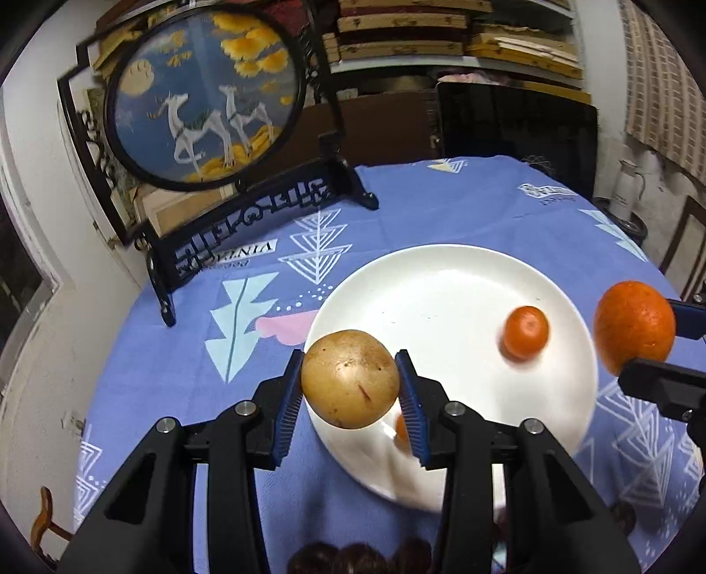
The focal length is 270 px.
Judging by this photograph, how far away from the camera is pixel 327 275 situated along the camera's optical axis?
334 millimetres

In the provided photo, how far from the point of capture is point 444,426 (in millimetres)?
71

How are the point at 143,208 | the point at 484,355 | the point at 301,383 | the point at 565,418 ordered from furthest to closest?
the point at 143,208
the point at 484,355
the point at 565,418
the point at 301,383

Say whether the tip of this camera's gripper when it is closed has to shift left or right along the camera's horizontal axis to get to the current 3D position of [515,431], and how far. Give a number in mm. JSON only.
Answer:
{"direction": "right", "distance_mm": 52}

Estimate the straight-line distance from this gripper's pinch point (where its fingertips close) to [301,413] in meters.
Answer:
0.113

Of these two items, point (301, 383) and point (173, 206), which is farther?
point (173, 206)

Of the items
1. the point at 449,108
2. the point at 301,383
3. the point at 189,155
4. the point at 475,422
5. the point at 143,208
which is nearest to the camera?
the point at 475,422

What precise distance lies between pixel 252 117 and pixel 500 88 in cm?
105.3

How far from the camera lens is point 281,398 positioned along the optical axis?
0.084 metres

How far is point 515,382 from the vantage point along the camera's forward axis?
0.187 meters

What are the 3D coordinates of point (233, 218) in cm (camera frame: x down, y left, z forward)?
(-11.2, 18.2, 38.7)

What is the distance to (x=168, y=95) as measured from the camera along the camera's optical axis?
230mm

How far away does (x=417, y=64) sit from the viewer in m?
0.807

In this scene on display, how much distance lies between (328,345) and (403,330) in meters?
0.156

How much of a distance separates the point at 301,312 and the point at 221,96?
32.1 centimetres

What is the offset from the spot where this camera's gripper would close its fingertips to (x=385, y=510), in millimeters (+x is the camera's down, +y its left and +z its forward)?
(119, -26, 12)

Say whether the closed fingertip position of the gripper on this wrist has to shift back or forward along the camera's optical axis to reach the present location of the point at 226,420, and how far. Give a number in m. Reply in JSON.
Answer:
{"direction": "back", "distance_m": 0.062}

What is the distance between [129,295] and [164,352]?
3.723 feet

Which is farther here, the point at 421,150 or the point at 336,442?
the point at 421,150

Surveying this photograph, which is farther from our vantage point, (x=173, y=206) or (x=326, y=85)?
(x=173, y=206)

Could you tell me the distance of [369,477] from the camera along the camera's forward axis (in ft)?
0.456

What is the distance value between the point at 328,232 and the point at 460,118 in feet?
2.941

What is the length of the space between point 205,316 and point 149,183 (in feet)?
0.677

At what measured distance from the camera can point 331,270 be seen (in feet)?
1.119

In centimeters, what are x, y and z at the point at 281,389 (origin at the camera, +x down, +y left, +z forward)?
(3.5, 2.4, 8.8)

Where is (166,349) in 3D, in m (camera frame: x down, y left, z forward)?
(0.076, 0.238, 0.290)

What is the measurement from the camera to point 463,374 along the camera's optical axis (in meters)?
0.205
